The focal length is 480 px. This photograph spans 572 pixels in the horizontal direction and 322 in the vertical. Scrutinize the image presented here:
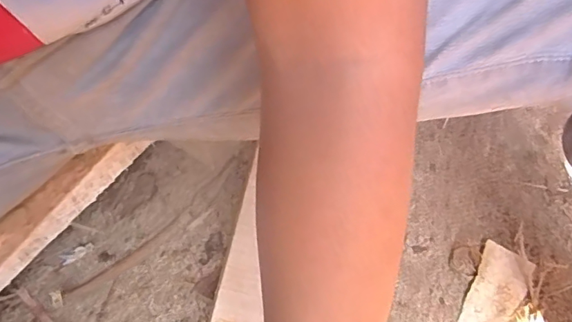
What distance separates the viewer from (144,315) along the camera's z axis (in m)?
0.445

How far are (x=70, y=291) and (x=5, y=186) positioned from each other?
181 millimetres

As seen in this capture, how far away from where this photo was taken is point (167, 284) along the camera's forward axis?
46.2cm

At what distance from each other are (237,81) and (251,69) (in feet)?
0.037

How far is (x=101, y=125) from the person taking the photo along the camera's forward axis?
0.310m

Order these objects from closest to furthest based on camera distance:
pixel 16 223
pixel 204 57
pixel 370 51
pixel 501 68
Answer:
pixel 370 51 → pixel 501 68 → pixel 204 57 → pixel 16 223

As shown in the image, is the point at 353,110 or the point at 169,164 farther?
the point at 169,164

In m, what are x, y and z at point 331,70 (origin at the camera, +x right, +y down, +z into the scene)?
(0.017, -0.032, 0.170)

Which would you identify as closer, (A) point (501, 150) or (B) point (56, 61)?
(B) point (56, 61)

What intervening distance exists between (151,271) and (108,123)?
0.695ft

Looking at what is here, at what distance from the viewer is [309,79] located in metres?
0.177

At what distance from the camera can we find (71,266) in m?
0.493

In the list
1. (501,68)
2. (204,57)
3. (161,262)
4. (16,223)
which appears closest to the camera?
(501,68)

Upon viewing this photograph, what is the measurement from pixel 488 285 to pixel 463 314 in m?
0.039

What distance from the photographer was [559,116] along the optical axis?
0.562m

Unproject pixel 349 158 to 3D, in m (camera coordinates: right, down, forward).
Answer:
(0.023, -0.001, 0.168)

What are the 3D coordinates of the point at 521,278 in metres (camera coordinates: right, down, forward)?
(0.226, 0.113, 0.443)

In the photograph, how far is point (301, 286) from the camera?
0.611ft

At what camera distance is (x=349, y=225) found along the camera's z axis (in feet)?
0.568

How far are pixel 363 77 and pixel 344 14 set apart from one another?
0.022 meters

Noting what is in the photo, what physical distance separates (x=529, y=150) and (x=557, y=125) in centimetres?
5.5

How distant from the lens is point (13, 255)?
38.7 centimetres
